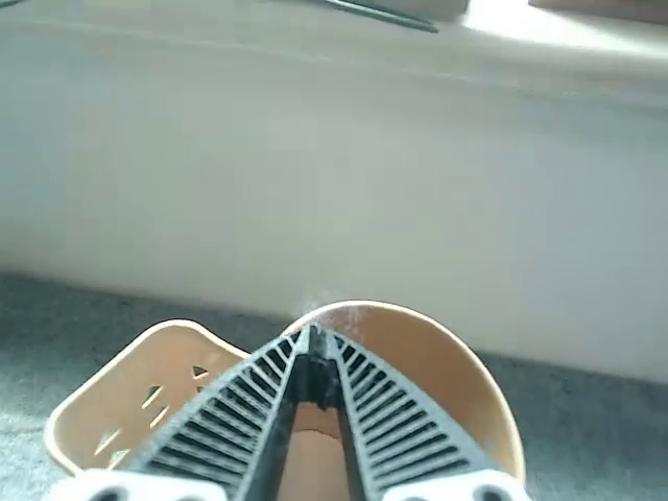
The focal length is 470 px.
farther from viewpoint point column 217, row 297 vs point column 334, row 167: Point column 217, row 297.
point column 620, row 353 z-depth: 0.41 m.
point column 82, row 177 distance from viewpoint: 0.39 m.
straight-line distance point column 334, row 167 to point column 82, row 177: 0.21 m.
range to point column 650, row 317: 0.38 m.
